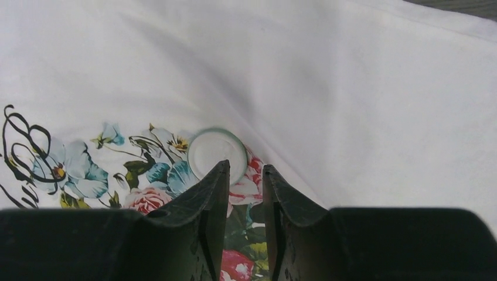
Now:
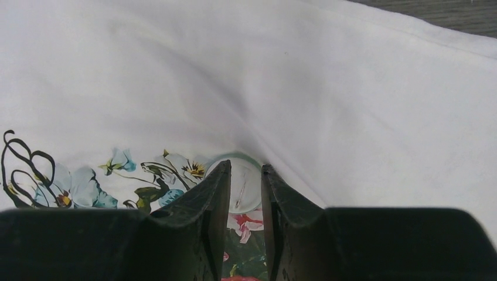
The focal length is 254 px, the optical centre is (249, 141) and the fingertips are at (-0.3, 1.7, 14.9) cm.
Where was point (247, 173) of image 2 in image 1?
[229, 147]
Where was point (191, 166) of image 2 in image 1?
[176, 141]
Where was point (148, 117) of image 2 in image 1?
[135, 93]
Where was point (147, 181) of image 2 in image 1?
[135, 155]
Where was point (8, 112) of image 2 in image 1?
[8, 87]
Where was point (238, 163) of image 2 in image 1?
[220, 138]
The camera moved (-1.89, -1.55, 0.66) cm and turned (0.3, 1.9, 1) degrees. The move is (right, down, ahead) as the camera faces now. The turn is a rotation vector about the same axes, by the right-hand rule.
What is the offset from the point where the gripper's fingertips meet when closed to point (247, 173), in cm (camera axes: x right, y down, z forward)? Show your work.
In image 1: (229, 147)
Lens distortion: small
With the camera's turn undone = (229, 147) rotated by (-0.3, -1.9, -1) degrees = (221, 149)
Parallax in x = 221 − 247 = -26 px
Pixels from centre = 221 − 249 = -28 px
Depth = (focal length × move right − pixels from centre × move ahead) / parallax = (254 × (-1.89) − (-28) × 0.66) / (-26) = (-480.06 − (-18.48)) / (-26) = -461.58 / (-26) = 17.8 cm
Right of the camera = (x − centre x) × depth / focal length = (247 − 249) × 17.8 / 254 = -0.1 cm
Down from the camera = (y − centre y) × depth / focal length = (173 − 141) × 17.8 / 254 = 2.2 cm
From the fingertips = (right, down, depth) − fingertips = (-0.1, 2.2, 17.8) − (-0.3, 1.7, 14.9) = (0.2, 0.5, 2.9) cm
Between the fingers? no
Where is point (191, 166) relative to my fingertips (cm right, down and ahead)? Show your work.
In image 1: (176, 141)
Lens distortion: small
With the camera's turn undone = (176, 141) rotated by (-0.3, -1.9, -1) degrees = (167, 144)
Parallax in x = 167 − 191 = -24 px
Pixels from centre = 167 − 249 = -82 px
Depth = (focal length × move right − pixels from centre × move ahead) / parallax = (254 × (-1.89) − (-82) × 0.66) / (-24) = (-480.06 − (-54.12)) / (-24) = -425.94 / (-24) = 17.7 cm
Right of the camera = (x − centre x) × depth / focal length = (191 − 249) × 17.7 / 254 = -4.0 cm
Down from the camera = (y − centre y) × depth / focal length = (166 − 141) × 17.7 / 254 = 1.7 cm
From the fingertips = (right, down, depth) − fingertips = (-4.0, 1.7, 17.7) − (-0.3, 1.7, 14.9) = (-3.7, 0.0, 2.8) cm
Between the fingers? no
